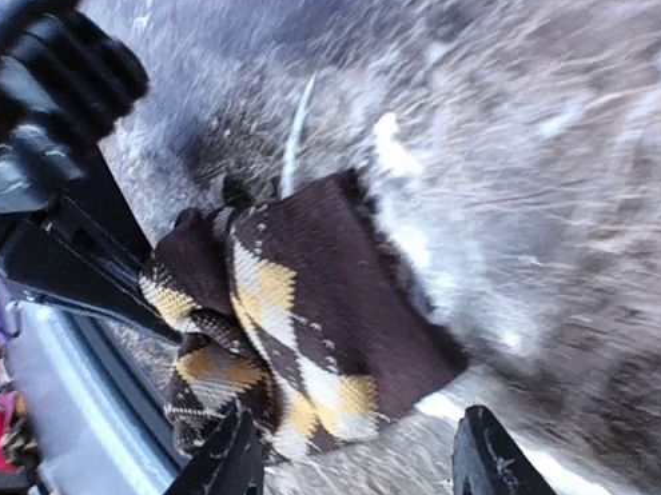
Give the depth of the spot at pixel (383, 394) relative to the camera.
A) 26.8 cm
B) 12.9 cm
B
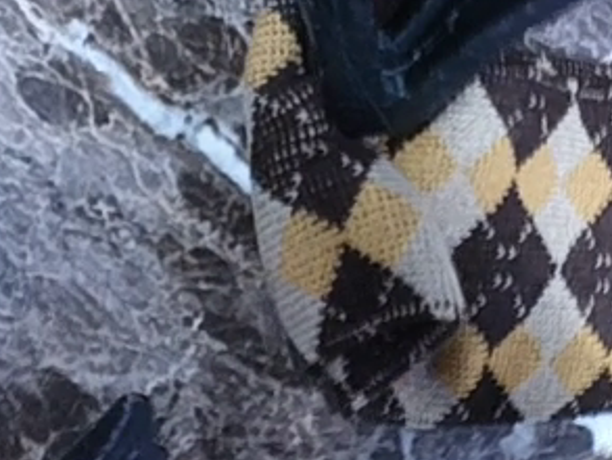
Give the depth of the spot at pixel (594, 270) relative to the camera.
A) 15.1 cm
B) 23.3 cm
C) 9.7 cm
A
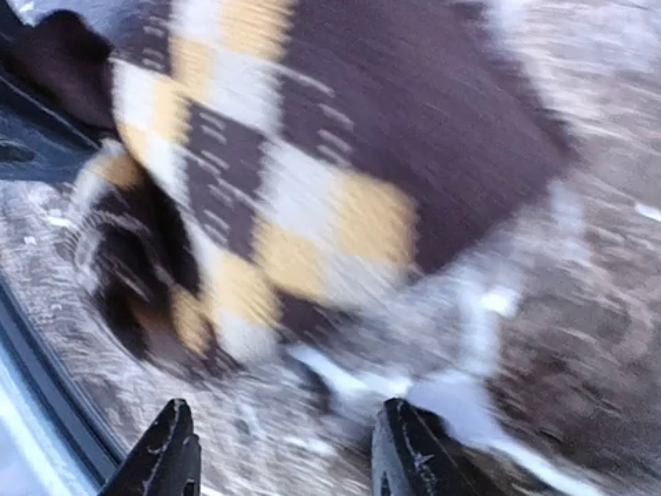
Give the depth of the spot at pixel (480, 132) relative to the camera.
A) 12.3 cm
B) 3.9 cm
C) 7.0 cm
C
